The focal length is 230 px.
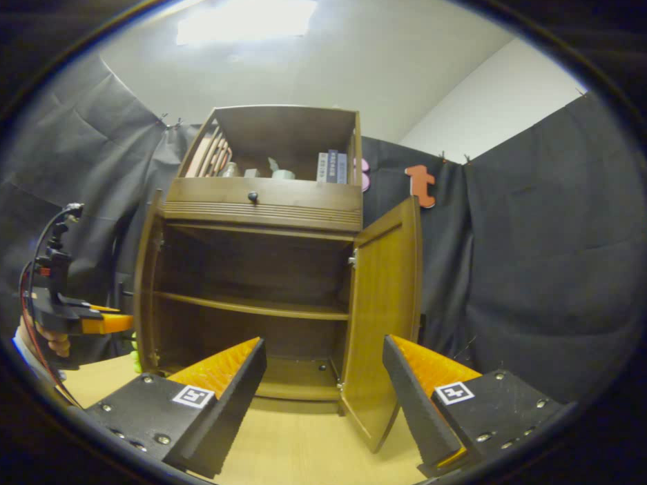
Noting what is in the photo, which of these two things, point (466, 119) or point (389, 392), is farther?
point (466, 119)

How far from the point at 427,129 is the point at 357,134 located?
1923 millimetres

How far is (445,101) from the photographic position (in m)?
1.70

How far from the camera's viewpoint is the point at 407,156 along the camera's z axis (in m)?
1.19

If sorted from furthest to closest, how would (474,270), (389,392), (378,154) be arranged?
1. (378,154)
2. (474,270)
3. (389,392)

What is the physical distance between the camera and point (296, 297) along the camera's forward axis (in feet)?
2.78

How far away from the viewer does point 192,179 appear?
0.55 m

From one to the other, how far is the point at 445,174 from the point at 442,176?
0.83 inches

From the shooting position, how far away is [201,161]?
0.70 metres

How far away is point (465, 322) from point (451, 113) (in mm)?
2133

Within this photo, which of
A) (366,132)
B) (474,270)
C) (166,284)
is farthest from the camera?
(366,132)

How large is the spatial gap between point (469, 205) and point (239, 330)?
142.4 cm

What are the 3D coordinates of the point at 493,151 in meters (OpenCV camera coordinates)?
(1.084, -0.675, 0.984)

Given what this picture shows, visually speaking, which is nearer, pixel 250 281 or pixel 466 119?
pixel 250 281

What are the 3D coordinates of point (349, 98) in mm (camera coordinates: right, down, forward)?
(299, -1871, 2002)

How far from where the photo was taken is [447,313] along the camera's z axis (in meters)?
0.93

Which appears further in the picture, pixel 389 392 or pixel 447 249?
pixel 447 249

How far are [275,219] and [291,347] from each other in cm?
61.7

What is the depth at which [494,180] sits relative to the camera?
37.37 inches

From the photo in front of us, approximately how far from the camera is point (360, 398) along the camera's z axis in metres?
0.37

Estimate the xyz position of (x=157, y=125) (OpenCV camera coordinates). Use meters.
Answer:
(-0.888, -0.727, 0.769)

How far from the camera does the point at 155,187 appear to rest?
80.3cm

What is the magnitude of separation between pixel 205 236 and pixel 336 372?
2.215 feet
